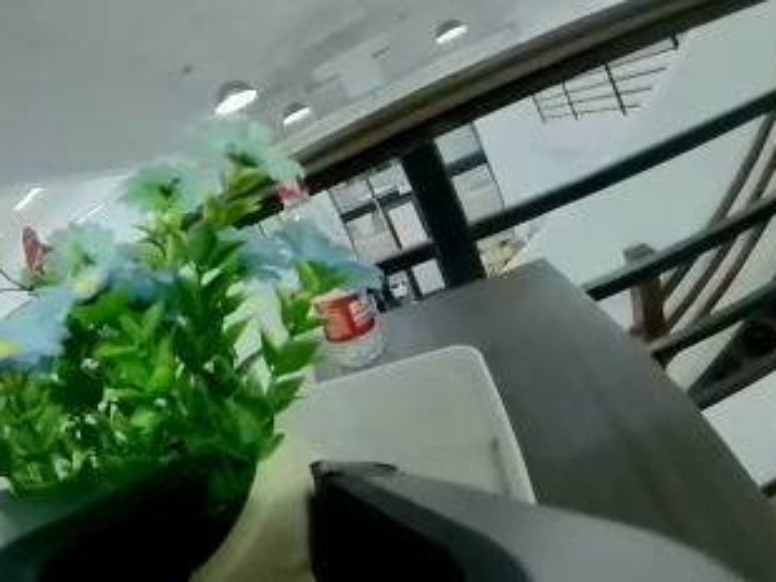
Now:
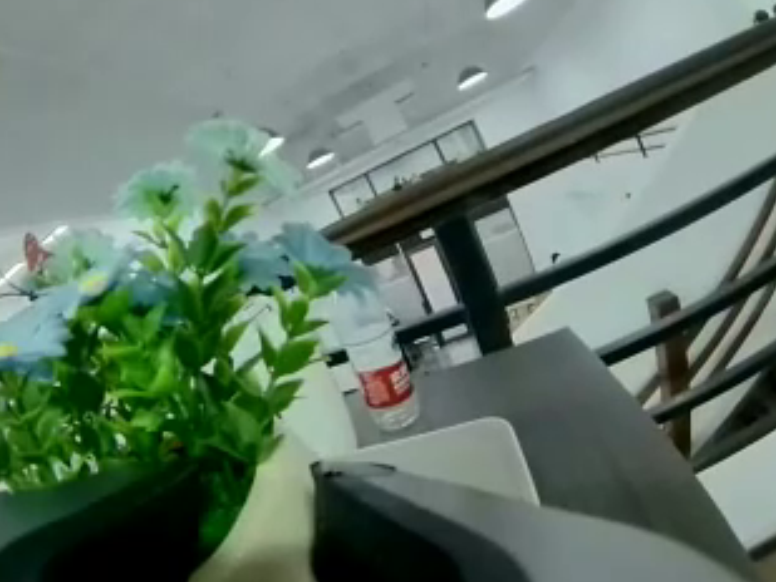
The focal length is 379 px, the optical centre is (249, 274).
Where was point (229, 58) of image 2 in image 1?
[199, 12]
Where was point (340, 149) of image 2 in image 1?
[316, 103]
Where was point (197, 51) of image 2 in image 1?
[165, 5]
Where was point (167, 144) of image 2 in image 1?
[144, 109]
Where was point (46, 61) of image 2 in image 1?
[7, 21]
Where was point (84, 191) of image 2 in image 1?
[53, 154]
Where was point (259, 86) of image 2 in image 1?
[232, 40]
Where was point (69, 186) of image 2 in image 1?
[37, 150]
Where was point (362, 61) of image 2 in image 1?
[338, 14]
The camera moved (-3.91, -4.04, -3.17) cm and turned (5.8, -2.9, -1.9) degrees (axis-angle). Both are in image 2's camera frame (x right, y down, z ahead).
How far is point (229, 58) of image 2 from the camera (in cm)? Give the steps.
In image 1: (199, 12)
Lens distortion: too large to triangulate
Depth by eye ≈ 403.4 cm
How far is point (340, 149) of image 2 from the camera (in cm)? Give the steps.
In image 1: (316, 103)
Lens distortion: too large to triangulate
Depth by eye ≈ 614.8 cm
